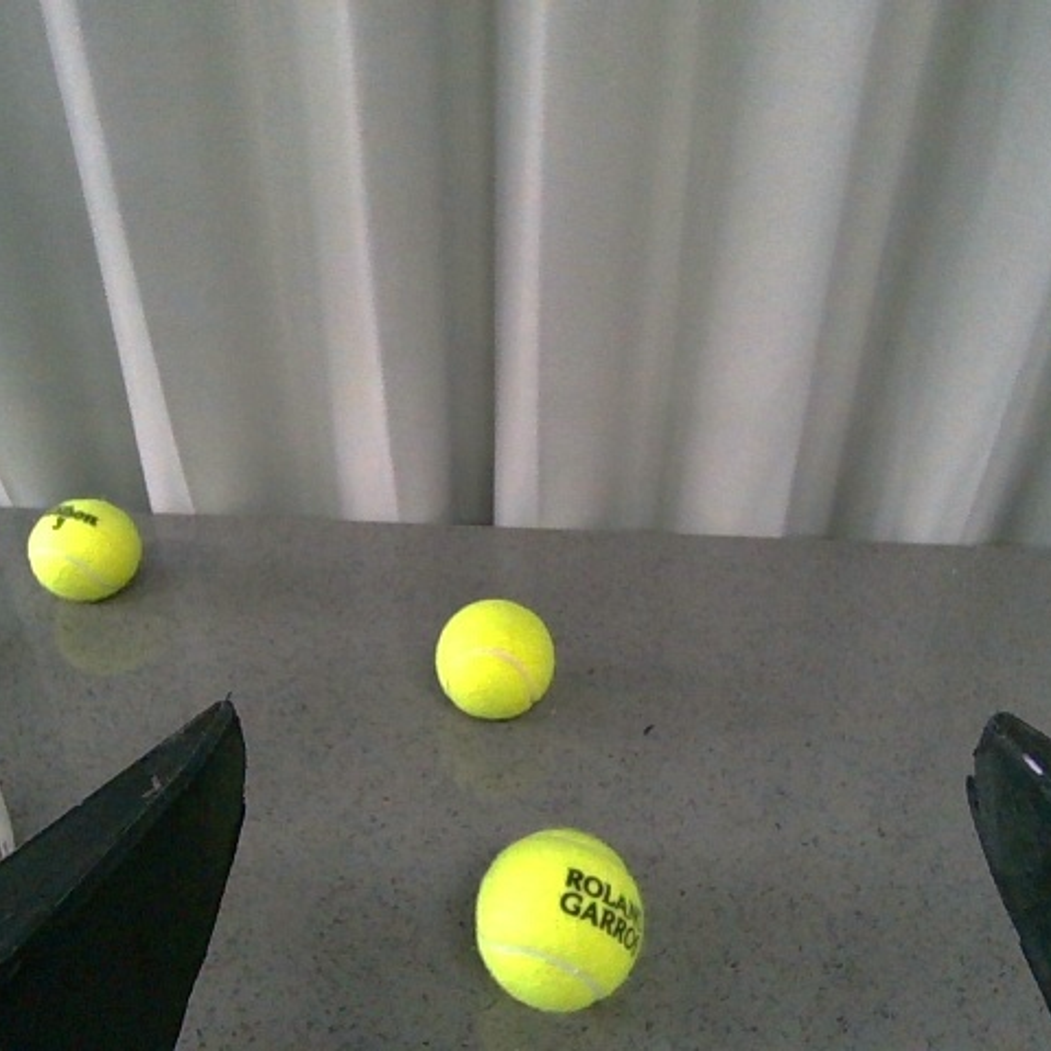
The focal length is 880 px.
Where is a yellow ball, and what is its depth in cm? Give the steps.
Location: (561, 918)
Edge pixels: (519, 841), (598, 999)
Apparent span = √((598 - 519)² + (999 - 841)²) = 177 px
Physical span ≈ 6.5 cm
Depth = focal length × physical span / apparent span = 880 × 6.5 / 177 = 32.3 cm
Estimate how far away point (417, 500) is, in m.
0.709
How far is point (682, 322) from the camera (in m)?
0.650
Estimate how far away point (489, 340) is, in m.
0.669
